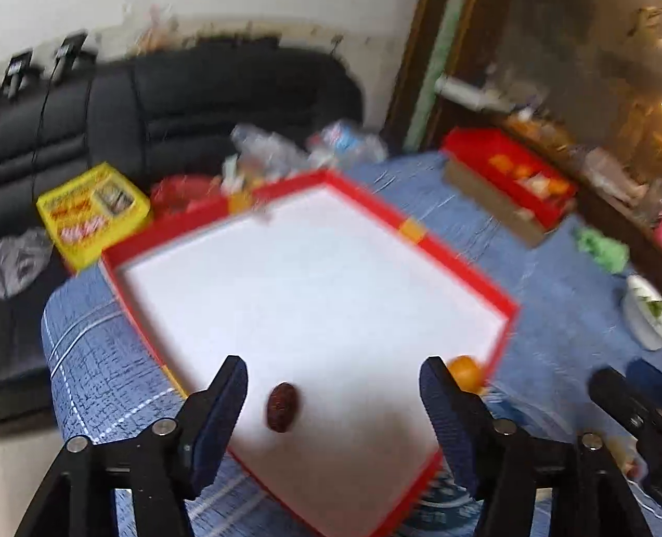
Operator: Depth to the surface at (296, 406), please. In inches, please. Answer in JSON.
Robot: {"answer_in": 7.0}
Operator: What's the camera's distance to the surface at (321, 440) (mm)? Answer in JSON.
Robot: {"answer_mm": 171}
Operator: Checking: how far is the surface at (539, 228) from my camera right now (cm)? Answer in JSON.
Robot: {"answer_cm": 40.2}
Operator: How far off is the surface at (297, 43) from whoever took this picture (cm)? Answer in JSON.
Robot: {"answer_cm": 111.0}
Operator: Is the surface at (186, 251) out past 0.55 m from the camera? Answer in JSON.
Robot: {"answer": false}
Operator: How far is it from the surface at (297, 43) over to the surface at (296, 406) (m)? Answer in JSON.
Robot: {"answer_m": 1.403}
